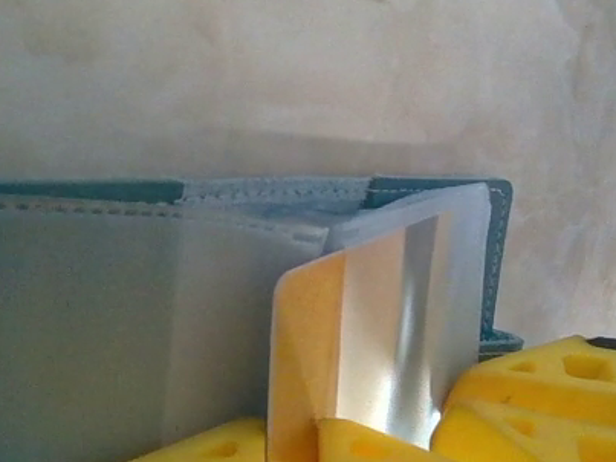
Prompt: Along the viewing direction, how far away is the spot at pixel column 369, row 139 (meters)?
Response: It's roughly 0.113 meters from the lens.

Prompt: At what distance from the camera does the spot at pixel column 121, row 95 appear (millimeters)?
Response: Depth: 74 millimeters.

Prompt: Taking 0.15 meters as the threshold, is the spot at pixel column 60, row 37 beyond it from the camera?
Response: No

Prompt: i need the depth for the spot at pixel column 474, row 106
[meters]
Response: Around 0.138 meters.

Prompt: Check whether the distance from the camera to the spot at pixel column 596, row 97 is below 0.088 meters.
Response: No

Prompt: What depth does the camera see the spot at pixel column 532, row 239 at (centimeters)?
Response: The spot at pixel column 532, row 239 sits about 18.1 centimeters away.

